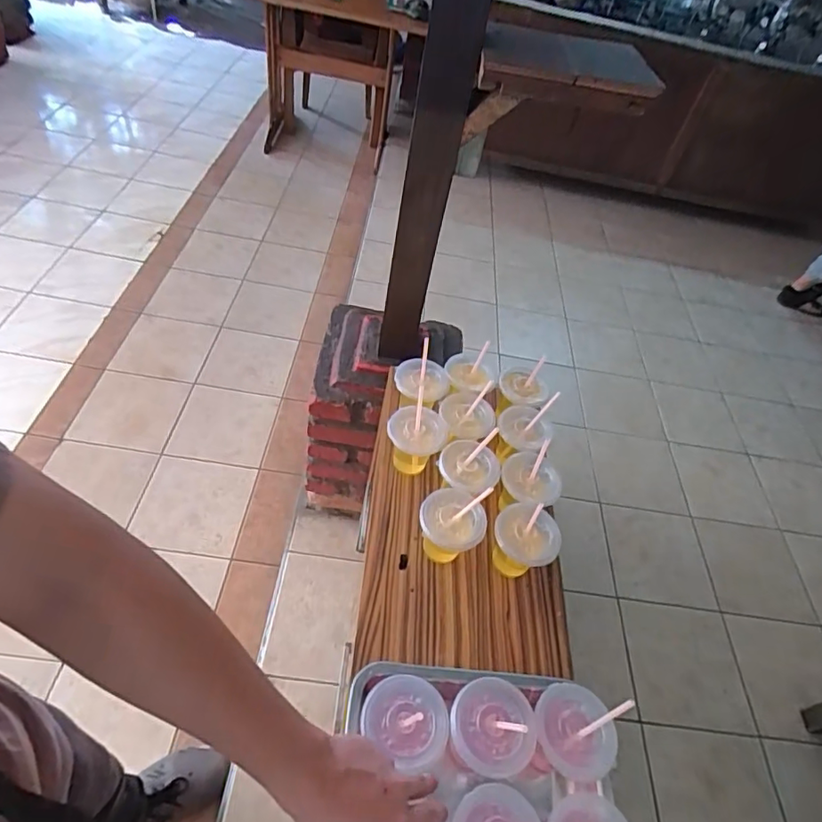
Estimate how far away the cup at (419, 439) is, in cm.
85.9
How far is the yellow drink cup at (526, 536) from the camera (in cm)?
77.1
